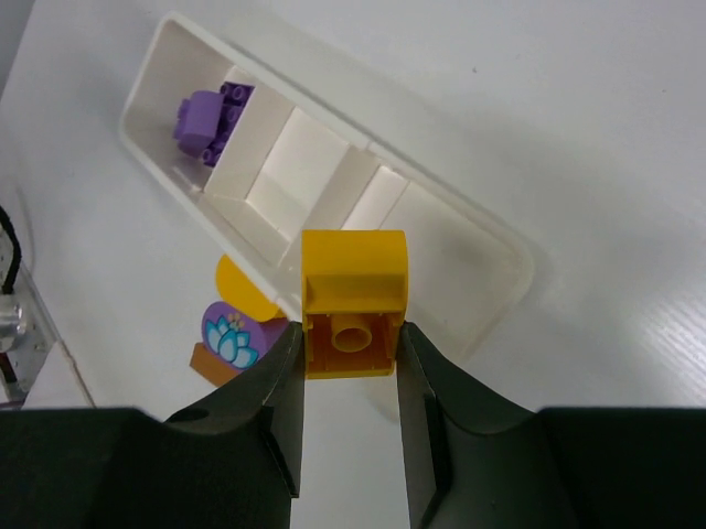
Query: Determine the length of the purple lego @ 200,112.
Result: 2.0 inches
